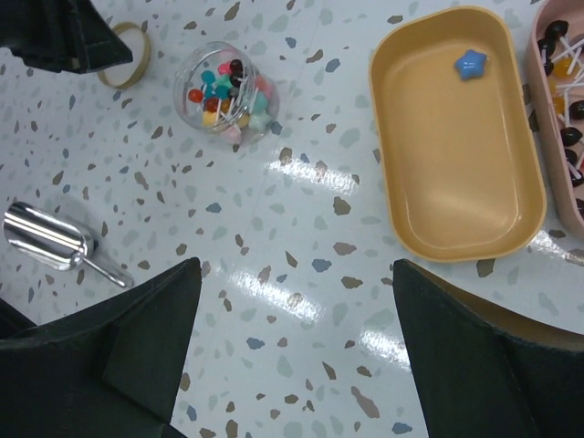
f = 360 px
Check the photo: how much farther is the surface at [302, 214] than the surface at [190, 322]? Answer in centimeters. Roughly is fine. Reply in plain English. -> Close to 21 cm.
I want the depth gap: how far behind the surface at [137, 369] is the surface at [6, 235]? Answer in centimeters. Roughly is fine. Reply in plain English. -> Around 33 cm, I think.
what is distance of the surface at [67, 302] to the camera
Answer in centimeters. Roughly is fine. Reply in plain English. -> Maybe 46 cm.
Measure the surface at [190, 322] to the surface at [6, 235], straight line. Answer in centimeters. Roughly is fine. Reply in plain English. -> It's about 42 cm.
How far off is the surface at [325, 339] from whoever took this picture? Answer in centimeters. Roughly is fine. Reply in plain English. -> About 32 cm.
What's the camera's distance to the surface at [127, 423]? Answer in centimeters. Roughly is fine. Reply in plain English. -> Depth: 9 cm.
